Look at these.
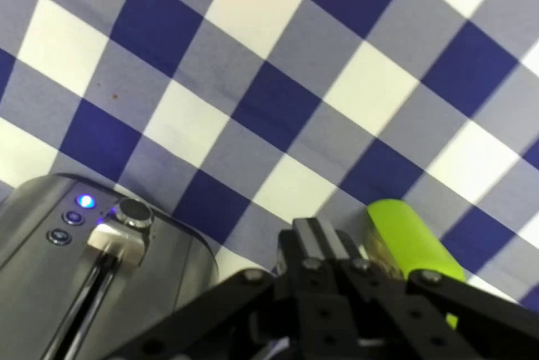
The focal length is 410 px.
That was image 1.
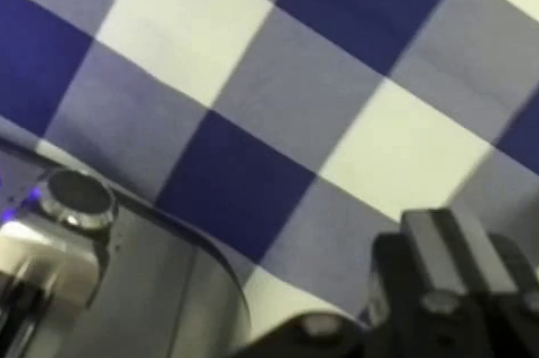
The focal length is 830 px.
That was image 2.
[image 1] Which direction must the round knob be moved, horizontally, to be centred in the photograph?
right

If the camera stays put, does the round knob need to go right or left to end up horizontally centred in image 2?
right

